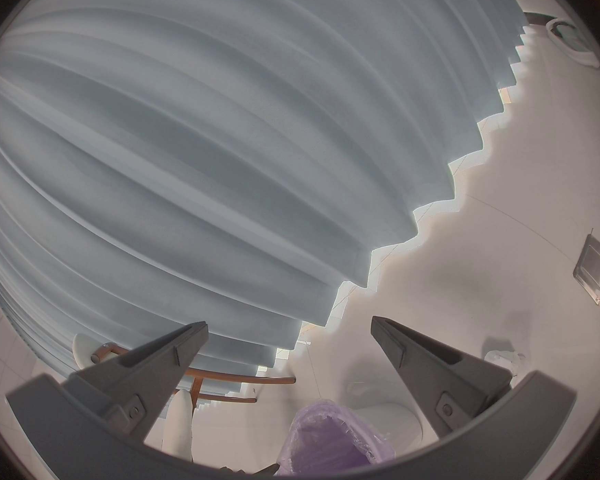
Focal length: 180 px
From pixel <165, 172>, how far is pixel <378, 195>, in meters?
0.436 m
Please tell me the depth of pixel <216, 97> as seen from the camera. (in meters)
0.237 m
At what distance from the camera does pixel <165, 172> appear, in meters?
0.261 m
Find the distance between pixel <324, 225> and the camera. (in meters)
0.457 m
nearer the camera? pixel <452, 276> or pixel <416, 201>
pixel <452, 276>
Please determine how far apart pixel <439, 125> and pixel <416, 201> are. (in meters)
0.215 m
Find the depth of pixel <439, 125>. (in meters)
0.294 m
